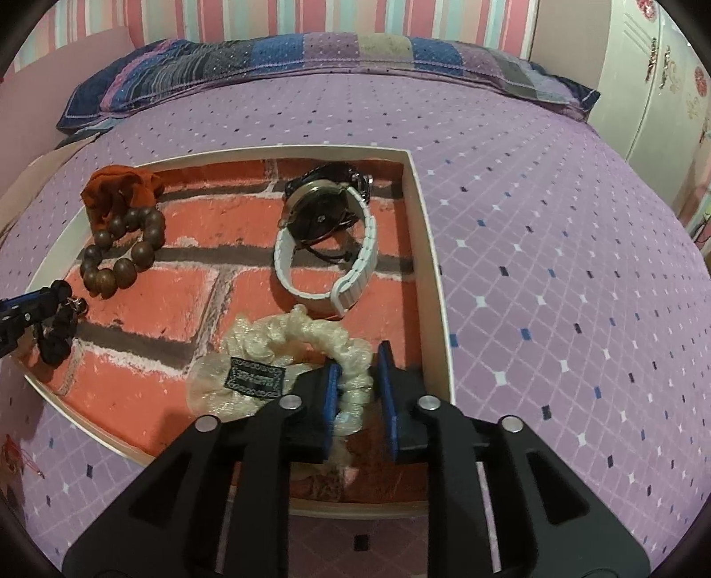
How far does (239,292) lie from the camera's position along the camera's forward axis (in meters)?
0.158

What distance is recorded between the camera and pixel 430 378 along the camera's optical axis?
0.381 ft

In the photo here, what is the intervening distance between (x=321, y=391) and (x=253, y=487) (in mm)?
43

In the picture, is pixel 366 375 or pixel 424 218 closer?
pixel 366 375

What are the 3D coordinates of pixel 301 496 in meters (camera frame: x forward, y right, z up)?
(0.092, -0.023, -0.093)

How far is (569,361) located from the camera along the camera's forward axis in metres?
0.134

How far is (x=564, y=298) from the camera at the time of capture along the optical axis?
0.166m

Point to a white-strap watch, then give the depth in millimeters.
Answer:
[324, 248], 183 millimeters

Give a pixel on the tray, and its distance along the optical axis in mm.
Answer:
(426, 231), 149 mm

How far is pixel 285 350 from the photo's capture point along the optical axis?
0.374ft

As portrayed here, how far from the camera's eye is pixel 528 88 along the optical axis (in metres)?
0.659

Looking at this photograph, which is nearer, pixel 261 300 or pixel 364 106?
pixel 261 300

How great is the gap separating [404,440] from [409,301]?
10.0cm

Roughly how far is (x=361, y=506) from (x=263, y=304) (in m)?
0.118

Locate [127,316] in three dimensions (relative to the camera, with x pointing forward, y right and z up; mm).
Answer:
(141, -158, -24)

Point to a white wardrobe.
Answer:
(657, 80)

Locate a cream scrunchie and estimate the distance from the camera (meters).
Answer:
(293, 356), 0.116 meters

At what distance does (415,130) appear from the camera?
1.071ft

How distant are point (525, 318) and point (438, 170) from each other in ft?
0.583

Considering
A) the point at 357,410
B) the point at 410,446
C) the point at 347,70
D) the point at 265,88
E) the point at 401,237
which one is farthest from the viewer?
the point at 347,70

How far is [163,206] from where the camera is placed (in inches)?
8.49
